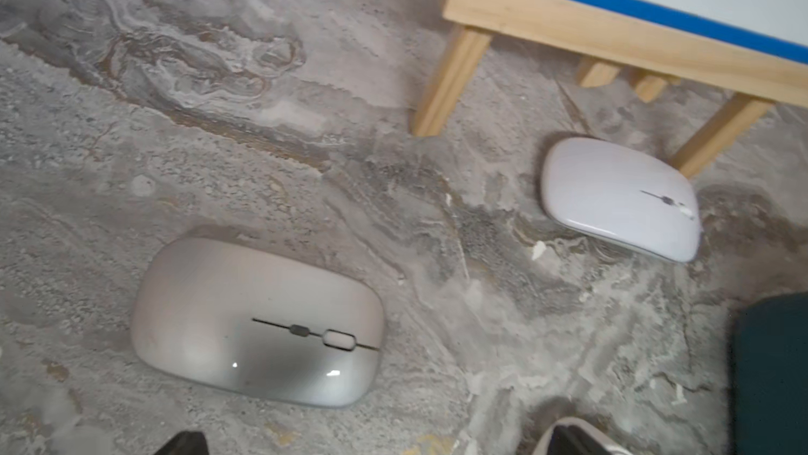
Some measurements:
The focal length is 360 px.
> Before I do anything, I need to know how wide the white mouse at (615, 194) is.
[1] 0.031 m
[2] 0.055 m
2
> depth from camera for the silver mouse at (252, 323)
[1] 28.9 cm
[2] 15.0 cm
2
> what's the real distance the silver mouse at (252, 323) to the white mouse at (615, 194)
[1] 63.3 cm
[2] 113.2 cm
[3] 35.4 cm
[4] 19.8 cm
4
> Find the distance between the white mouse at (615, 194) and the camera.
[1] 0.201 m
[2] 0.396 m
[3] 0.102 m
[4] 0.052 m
1
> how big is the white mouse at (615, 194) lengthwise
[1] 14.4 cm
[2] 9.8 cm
2
